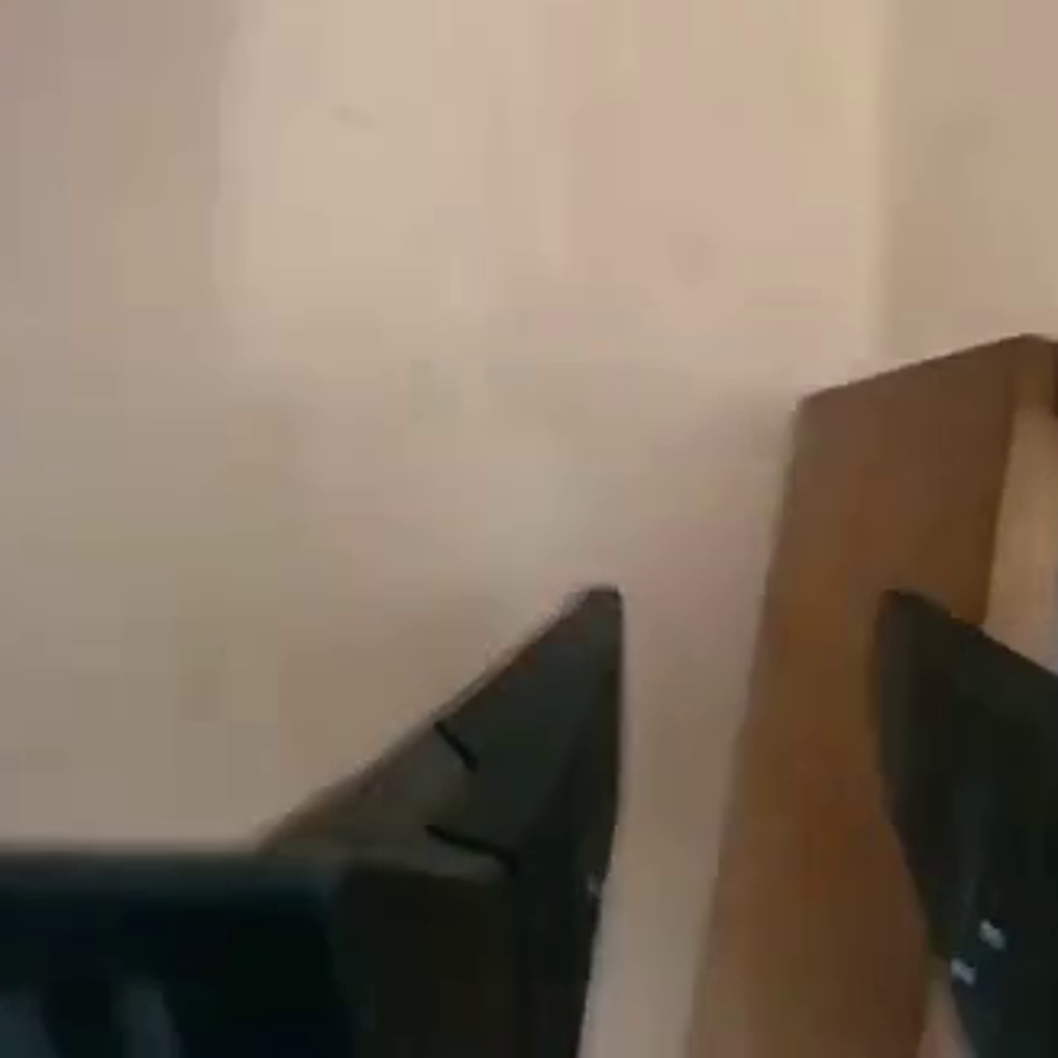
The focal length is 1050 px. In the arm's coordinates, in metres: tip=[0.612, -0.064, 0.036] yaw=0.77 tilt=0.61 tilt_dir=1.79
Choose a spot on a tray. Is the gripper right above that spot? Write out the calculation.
Tray: pixel (901, 541)
Spot straight below the gripper: (625, 652)
Offset right in the image ≈ 0.020 m
Offset up in the image ≈ 0.013 m
Image right, in the arm's axes = (cos(yaw), sin(yaw)) = (cos(0.77), sin(0.77)) = (0.718, 0.696)
Image up, in the arm's axes = (-sin(yaw), cos(yaw)) = (-0.696, 0.718)
Move = offset right × image right + offset up × image up = 0.020 × (0.718, 0.696) + 0.013 × (-0.696, 0.718) = (0.005, 0.023) m
New position = tip + move = (0.612, -0.064) + (0.005, 0.023) = (0.617, -0.041) m
Distance to move = √(0.005² + 0.023²) = 0.024 m
Lined up (within 0.02 m)? 0.024 ≥ 0.02, so no
